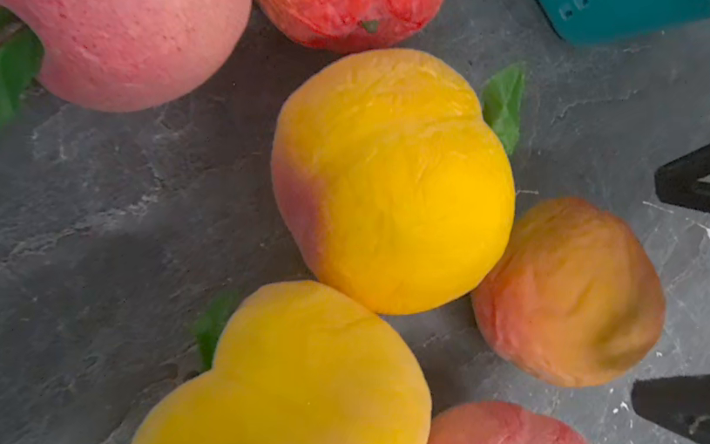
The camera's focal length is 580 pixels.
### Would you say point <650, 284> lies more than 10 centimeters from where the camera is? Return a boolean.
true

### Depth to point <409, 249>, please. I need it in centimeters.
around 16.5 centimeters

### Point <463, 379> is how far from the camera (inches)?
around 9.2 inches

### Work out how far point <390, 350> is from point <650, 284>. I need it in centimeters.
around 10.1 centimeters

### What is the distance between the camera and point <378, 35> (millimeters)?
around 211 millimeters

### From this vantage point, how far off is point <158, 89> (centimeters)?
around 17.6 centimeters

